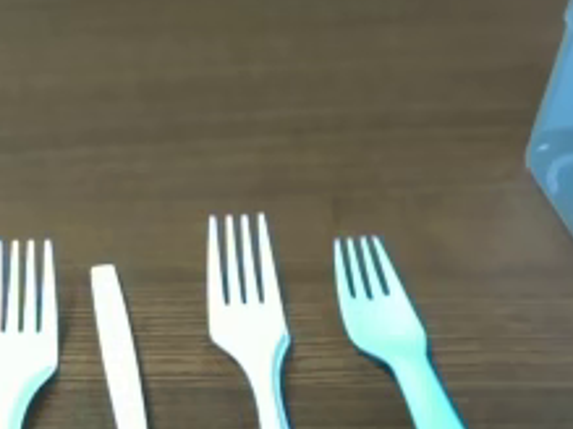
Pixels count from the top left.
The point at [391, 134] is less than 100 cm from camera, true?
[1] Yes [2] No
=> [1]
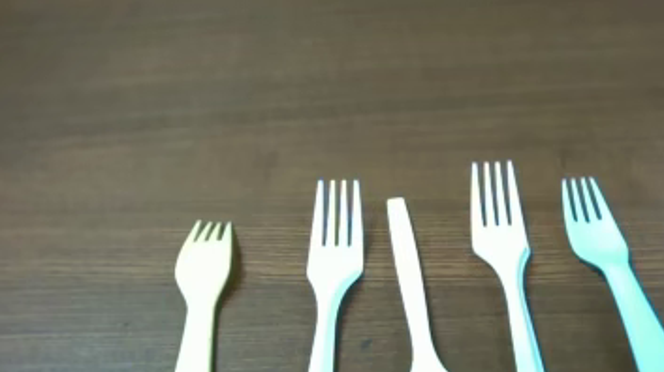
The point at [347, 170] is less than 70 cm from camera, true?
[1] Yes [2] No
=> [1]
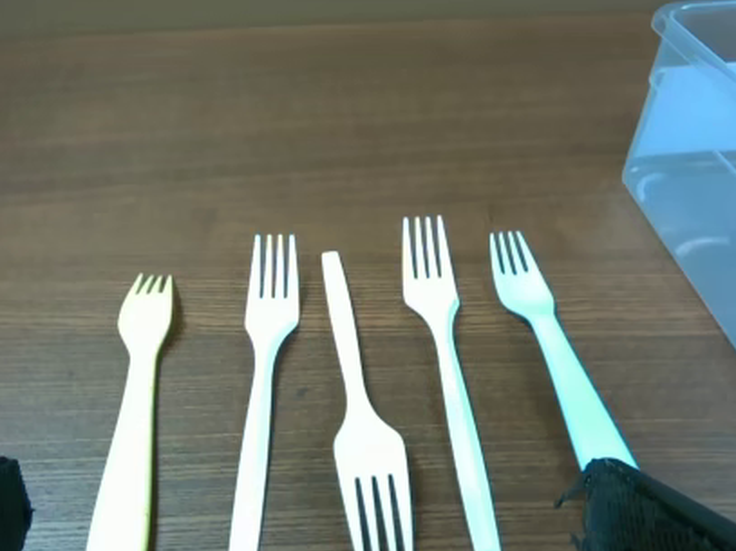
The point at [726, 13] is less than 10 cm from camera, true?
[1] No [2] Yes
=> [1]
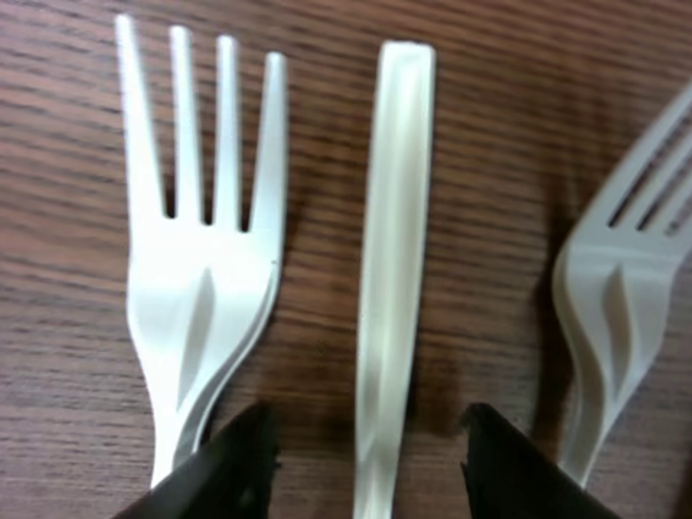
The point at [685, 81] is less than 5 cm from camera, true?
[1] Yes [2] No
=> [2]
